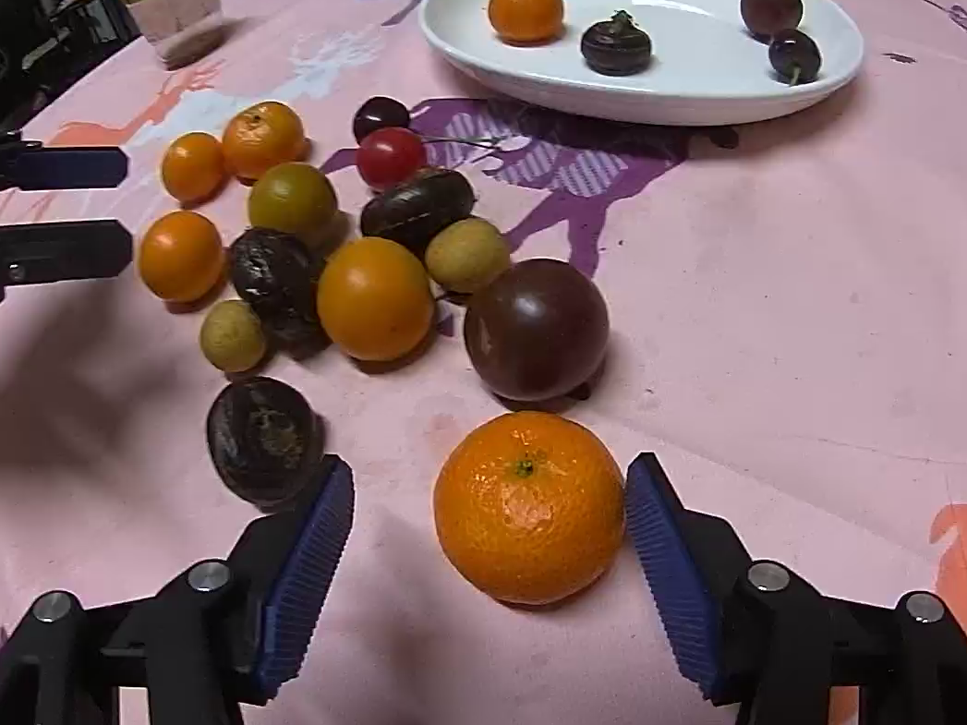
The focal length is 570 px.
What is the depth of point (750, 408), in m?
0.150
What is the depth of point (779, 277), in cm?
17.8
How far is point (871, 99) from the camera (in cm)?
23.7
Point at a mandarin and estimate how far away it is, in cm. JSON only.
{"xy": [530, 506], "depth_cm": 11.1}
